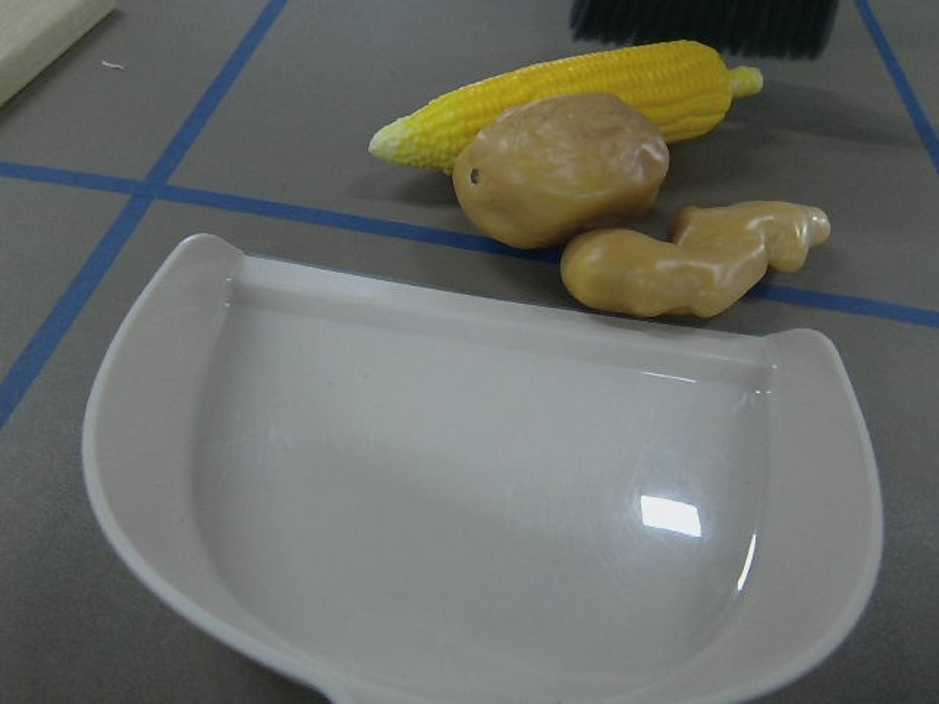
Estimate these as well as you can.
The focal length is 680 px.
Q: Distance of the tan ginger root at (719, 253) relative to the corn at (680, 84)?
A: 102 millimetres
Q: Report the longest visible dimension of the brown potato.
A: 87 millimetres
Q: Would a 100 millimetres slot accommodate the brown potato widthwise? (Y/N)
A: Y
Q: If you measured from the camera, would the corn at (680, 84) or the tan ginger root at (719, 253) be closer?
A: the tan ginger root
